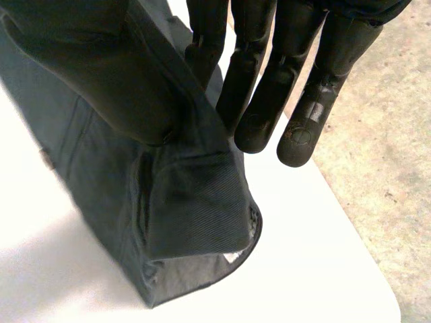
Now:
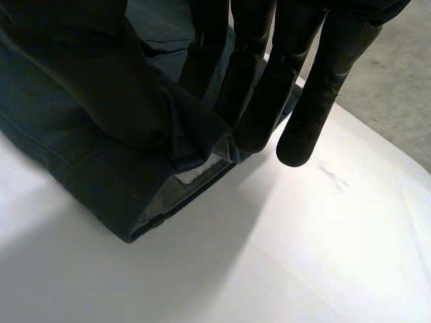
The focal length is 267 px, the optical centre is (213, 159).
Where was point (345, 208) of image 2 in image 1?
out of view
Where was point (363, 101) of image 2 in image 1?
[367, 220]
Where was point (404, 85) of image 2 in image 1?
[407, 224]
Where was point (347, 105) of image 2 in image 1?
[351, 216]
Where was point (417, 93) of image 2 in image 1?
[415, 236]
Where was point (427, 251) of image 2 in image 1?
out of view
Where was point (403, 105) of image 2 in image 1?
[399, 240]
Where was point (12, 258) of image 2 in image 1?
out of view
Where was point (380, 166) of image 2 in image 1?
[345, 298]
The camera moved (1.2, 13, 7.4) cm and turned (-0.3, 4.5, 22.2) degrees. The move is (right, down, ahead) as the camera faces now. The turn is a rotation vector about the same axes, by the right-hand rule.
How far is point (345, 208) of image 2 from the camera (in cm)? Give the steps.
In image 1: out of view, so can't triangulate
Depth: about 24.4 cm
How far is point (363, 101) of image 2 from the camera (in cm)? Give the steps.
In image 1: (367, 220)
Lens distortion: small
Corrected for the turn = (367, 220) rotated by (0.3, -4.5, -22.2) degrees = (351, 160)
Parallax in y = 160 - 101 = 59 px
Pixels from centre = 160 - 159 = 1 px
Depth = (focal length * move down - pixels from centre * move ahead) / parallax = (267 * 13 - 1 * 7.4) / 59 = (3471 - 7.4) / 59 = 3463.6 / 59 = 58.7 cm
